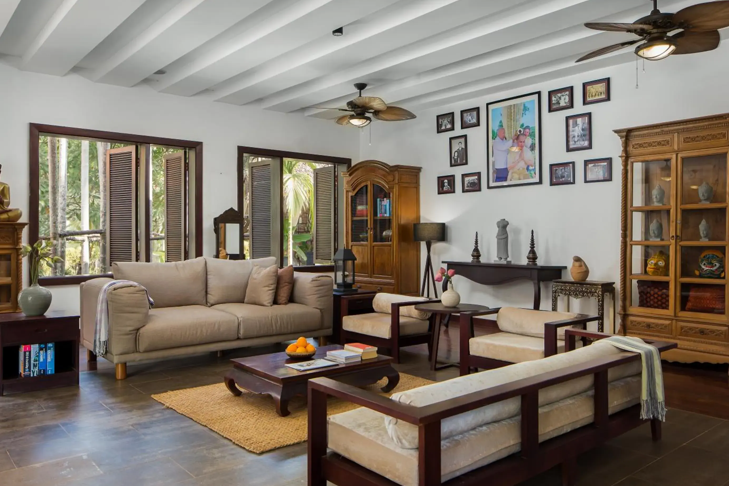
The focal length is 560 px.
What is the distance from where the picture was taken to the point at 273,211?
8069 millimetres

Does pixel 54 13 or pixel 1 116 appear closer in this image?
pixel 54 13

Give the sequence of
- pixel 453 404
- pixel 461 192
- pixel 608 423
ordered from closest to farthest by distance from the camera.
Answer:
pixel 453 404 < pixel 608 423 < pixel 461 192

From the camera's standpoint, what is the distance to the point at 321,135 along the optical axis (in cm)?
821

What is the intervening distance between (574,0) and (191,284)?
4013 millimetres

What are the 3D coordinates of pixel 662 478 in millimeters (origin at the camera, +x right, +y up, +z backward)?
(1348, -1065, -2574)

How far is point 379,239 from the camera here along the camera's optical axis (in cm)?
759

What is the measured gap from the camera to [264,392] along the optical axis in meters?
3.44

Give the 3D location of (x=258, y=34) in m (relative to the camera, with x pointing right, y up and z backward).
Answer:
(-0.94, 1.84, -4.95)

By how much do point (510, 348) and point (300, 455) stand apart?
5.71 ft

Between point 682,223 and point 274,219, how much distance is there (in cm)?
513

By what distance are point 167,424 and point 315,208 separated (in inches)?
219

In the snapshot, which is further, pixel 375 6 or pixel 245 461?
pixel 375 6

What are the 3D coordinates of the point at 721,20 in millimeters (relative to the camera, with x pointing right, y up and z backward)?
(2208, 1373, -3506)

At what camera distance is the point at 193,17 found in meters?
4.45

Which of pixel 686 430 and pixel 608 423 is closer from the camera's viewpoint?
pixel 608 423

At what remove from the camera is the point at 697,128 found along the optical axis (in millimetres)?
4690

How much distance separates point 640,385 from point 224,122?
19.4 feet

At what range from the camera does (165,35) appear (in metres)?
4.85

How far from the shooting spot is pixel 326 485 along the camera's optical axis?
2.30 metres

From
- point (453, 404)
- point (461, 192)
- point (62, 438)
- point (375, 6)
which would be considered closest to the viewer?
point (453, 404)

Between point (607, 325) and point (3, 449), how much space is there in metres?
5.20

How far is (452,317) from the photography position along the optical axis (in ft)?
24.4
